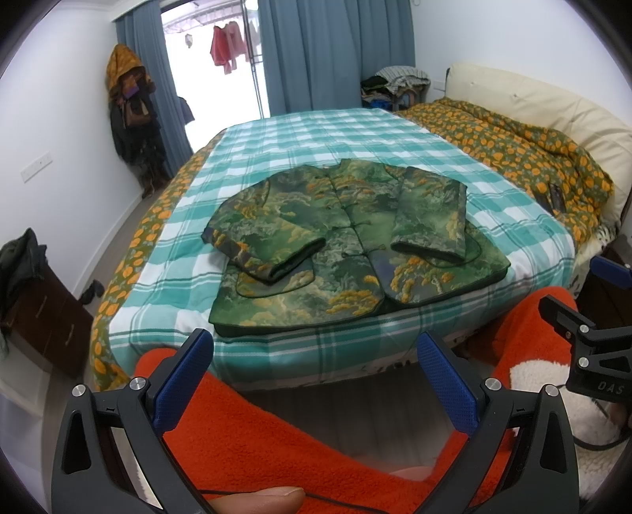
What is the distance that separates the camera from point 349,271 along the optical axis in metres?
0.38

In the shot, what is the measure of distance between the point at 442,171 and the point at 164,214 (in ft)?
3.16

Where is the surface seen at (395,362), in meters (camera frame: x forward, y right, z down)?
(0.390, 0.141, 0.180)

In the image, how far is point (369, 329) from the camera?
1.134ft

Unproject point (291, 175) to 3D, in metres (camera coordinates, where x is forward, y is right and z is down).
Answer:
(0.698, -0.072, -0.255)

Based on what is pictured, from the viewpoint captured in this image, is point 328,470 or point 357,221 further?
point 357,221

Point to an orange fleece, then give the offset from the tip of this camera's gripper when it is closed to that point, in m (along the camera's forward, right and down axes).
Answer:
(277, 447), offset (0.068, -0.040, 0.161)

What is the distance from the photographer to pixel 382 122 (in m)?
1.30

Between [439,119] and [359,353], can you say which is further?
[439,119]

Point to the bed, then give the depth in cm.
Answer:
[356, 131], 116.0 cm

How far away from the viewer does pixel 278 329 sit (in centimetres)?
33.2

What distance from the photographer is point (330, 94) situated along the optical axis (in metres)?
2.03

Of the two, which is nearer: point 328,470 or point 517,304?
point 328,470

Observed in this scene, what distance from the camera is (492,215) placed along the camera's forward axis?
1.732ft

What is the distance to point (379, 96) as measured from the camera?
2038mm

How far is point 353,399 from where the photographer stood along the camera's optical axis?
655 millimetres

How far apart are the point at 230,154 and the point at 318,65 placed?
66.43 inches

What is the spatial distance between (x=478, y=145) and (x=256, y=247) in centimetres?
112.2

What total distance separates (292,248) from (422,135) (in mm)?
1111
